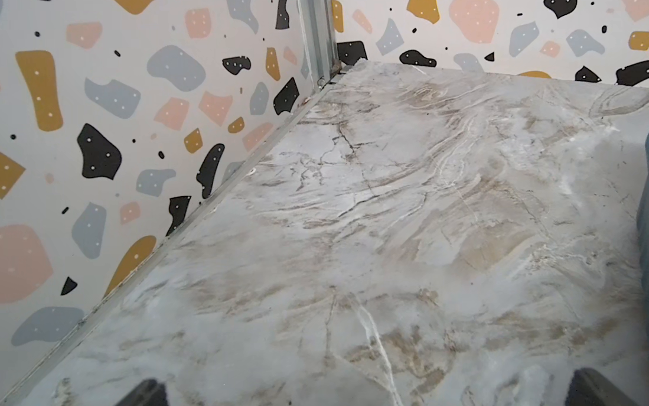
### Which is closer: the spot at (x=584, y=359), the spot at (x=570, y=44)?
the spot at (x=584, y=359)

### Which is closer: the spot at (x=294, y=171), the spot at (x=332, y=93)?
the spot at (x=294, y=171)

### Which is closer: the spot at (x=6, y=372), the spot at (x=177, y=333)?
the spot at (x=177, y=333)

